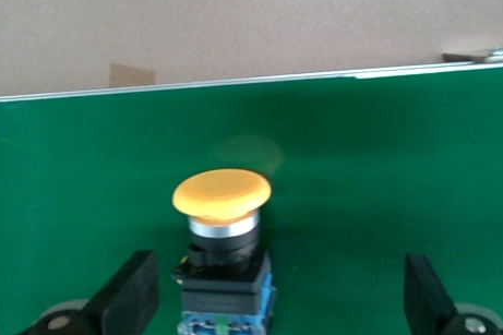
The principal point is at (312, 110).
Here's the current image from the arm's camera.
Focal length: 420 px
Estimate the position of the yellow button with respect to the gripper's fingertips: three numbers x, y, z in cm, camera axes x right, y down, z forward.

[-2.6, -2.5, 0.7]

